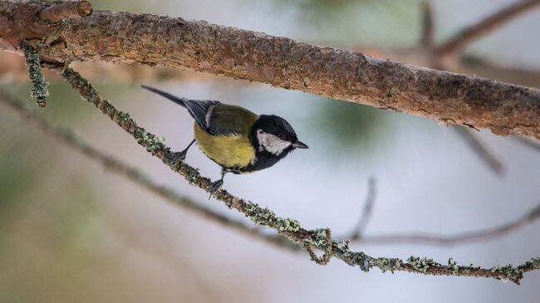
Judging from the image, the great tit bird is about 12.8 centimeters long.
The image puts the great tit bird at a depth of 68.3 centimeters.
